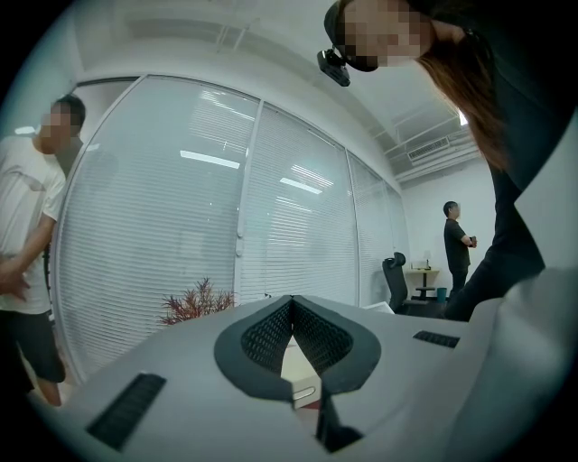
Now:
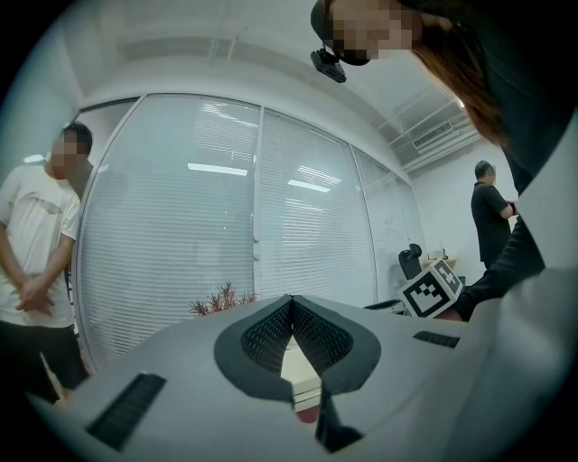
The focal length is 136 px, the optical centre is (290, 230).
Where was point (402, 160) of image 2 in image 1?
[395, 170]
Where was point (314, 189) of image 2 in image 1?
[305, 190]
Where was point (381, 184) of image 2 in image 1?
[372, 191]
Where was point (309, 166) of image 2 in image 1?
[302, 166]
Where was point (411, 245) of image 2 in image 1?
[396, 254]
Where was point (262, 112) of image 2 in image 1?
[261, 106]
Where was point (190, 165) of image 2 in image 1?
[182, 152]
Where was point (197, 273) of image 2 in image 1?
[177, 265]
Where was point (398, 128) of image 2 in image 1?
[395, 138]
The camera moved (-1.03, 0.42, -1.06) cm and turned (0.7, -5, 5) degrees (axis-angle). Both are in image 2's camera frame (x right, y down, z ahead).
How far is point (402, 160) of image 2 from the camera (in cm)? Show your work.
In image 1: (395, 170)
Lens distortion: too large to triangulate
Estimated depth ≈ 251.7 cm
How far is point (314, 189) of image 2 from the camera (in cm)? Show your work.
In image 1: (305, 190)
Lens distortion: small
Without the rotation = (305, 190) rotated by (-0.7, 5, -5) degrees = (314, 190)
Disparity in y = 190 − 189 = 1 px, too small to triangulate
Estimated depth ≈ 98.3 cm
